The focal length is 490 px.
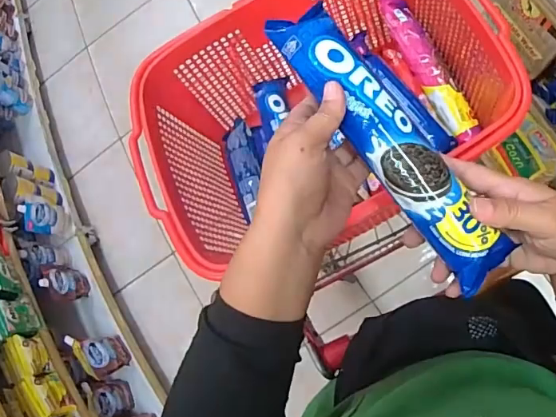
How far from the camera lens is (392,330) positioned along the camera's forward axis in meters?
0.420

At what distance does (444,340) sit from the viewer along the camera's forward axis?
0.393m

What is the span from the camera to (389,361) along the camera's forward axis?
1.336 feet

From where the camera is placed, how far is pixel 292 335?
0.312m

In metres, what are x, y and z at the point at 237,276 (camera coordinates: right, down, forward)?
(-0.025, 0.041, 0.296)

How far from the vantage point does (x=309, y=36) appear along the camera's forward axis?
316mm

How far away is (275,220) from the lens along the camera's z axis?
285 millimetres

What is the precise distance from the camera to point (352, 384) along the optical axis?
41.9 cm

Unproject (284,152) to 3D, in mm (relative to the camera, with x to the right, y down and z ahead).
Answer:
(4, -33, 290)

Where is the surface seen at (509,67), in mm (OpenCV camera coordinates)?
(219, -135, 420)

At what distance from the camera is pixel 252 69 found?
0.628 metres

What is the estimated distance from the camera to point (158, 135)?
53.9cm
